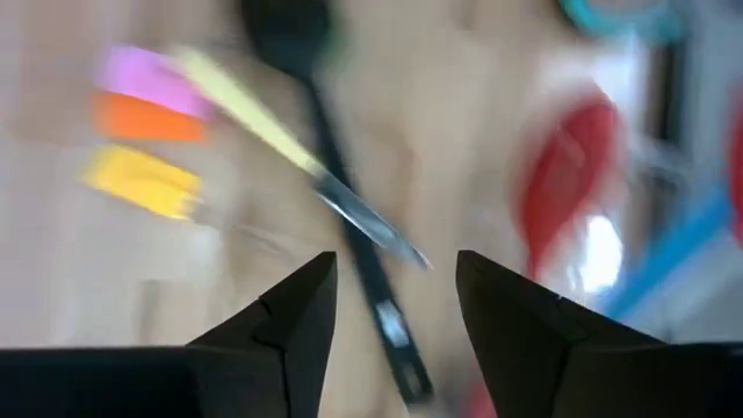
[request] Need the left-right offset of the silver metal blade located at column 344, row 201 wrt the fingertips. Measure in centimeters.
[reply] 3.1 left
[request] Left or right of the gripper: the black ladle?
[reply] left
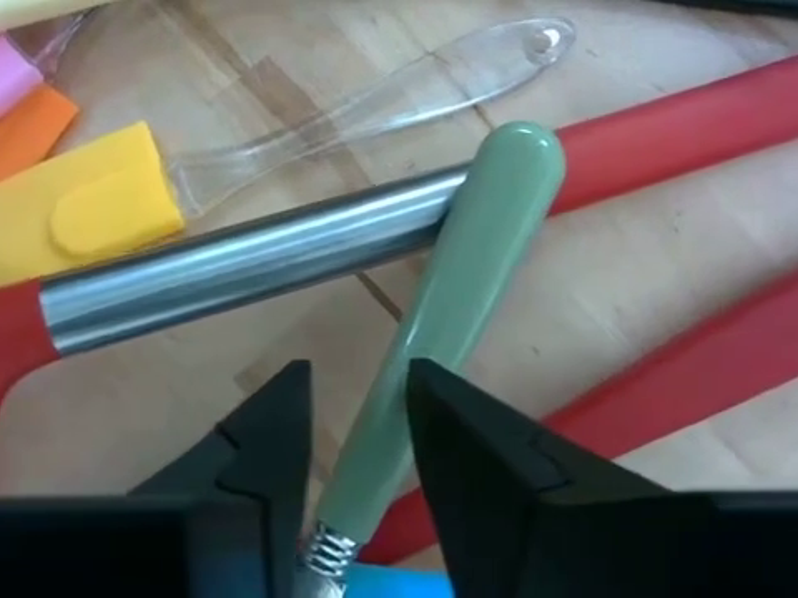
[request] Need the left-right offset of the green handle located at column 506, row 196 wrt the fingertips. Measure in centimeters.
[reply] 2.8 right
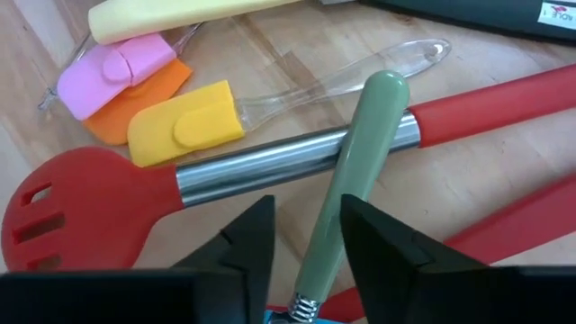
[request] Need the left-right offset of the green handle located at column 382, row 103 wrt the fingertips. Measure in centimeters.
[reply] 2.7 right
